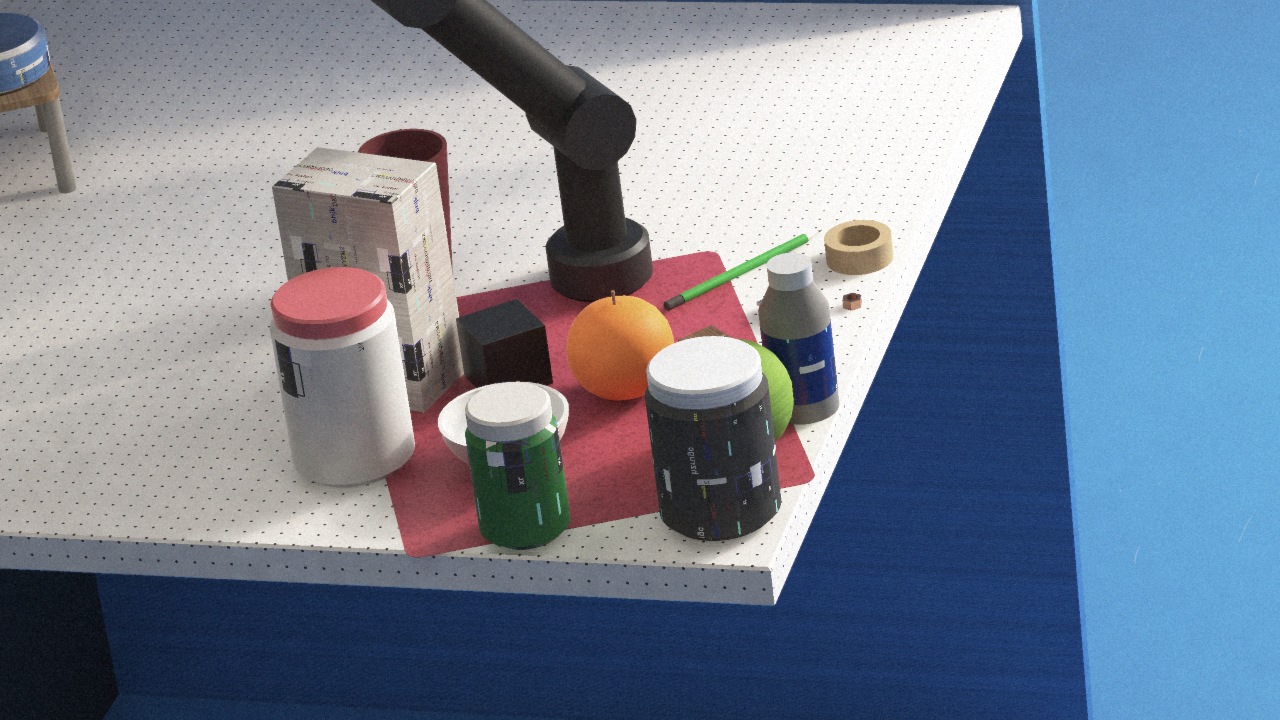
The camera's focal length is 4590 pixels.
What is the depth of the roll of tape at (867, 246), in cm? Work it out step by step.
Actual span ≈ 4.8 cm
Opposite edges: (825, 250), (892, 244)
Apparent span = √((892 - 825)² + (250 - 244)²) = 67 px
Depth = focal length · actual span / apparent span = 4590 · 4.8 / 67 = 328.8 cm
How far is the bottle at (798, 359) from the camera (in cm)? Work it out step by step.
Actual span ≈ 11.8 cm
Opposite edges: (787, 253), (806, 423)
Apparent span = √((806 - 787)² + (423 - 253)²) = 171 px
Depth = focal length · actual span / apparent span = 4590 · 11.8 / 171 = 316.7 cm
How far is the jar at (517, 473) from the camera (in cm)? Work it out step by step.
Actual span ≈ 10.9 cm
Opposite edges: (504, 383), (528, 548)
Apparent span = √((528 - 504)² + (548 - 383)²) = 167 px
Depth = focal length · actual span / apparent span = 4590 · 10.9 / 167 = 299.6 cm
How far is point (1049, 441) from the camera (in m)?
3.834
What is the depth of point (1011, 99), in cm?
368.3
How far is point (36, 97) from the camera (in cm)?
348.6
